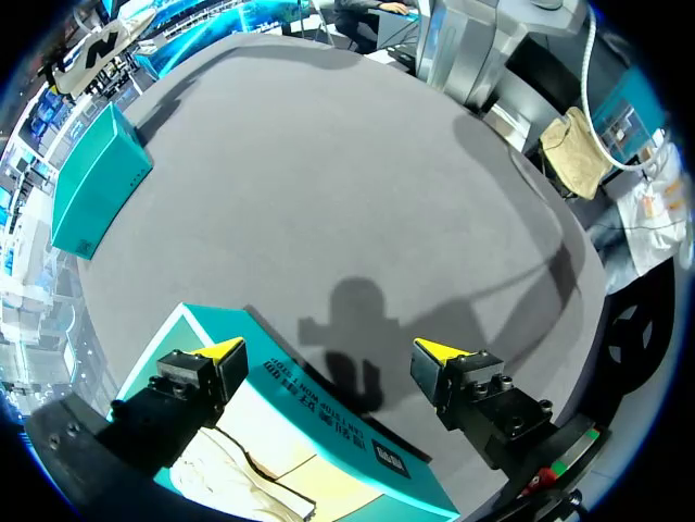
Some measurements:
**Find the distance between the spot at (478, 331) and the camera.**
0.284m

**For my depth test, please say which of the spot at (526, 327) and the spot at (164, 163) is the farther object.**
the spot at (164, 163)

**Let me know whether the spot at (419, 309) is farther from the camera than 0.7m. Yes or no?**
no

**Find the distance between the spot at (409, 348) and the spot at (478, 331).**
0.112m

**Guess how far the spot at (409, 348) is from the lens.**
0.281m

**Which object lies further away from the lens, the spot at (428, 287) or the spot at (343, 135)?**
the spot at (343, 135)

